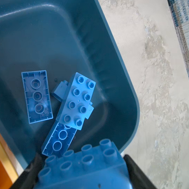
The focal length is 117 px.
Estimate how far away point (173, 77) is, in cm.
32.2
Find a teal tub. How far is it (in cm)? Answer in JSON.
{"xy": [10, 37], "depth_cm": 16.2}
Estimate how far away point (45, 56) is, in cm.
17.8
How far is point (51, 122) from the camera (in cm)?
18.1
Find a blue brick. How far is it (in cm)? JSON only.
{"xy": [83, 176], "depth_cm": 7.5}
